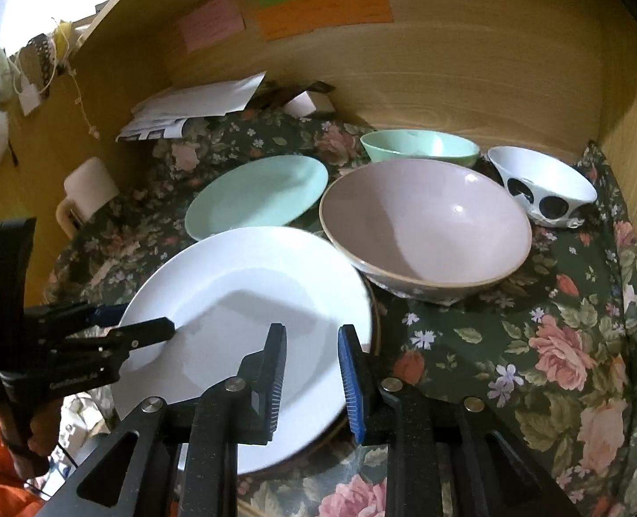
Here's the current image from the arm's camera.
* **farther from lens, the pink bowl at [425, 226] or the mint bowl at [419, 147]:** mint bowl
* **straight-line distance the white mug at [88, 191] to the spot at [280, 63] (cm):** 37.0
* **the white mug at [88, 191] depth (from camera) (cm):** 30.1
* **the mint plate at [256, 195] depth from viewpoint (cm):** 34.1
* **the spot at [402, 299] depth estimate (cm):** 18.7
